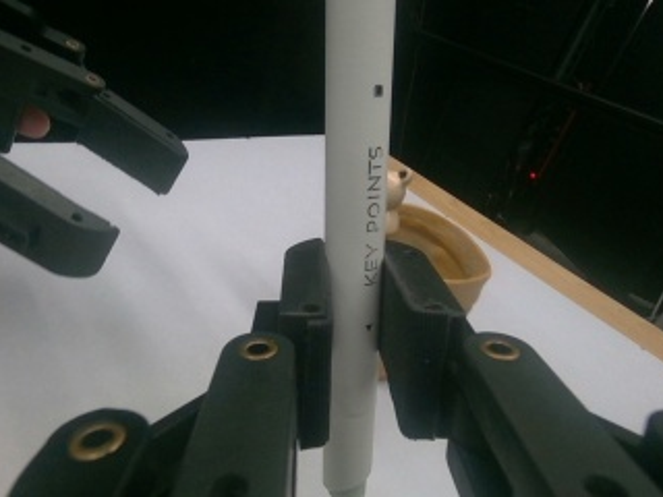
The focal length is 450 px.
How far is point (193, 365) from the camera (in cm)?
23.3
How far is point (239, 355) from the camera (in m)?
0.066
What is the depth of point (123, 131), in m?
0.178
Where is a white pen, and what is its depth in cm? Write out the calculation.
Position in the image: (347, 454)
Opposite edges: (327, 248), (383, 248)
Apparent span = 383 - 327 = 56 px
Real span ≈ 1.2 cm
Distance = focal length · real span / apparent span = 450 · 1.2 / 56 = 9.6 cm
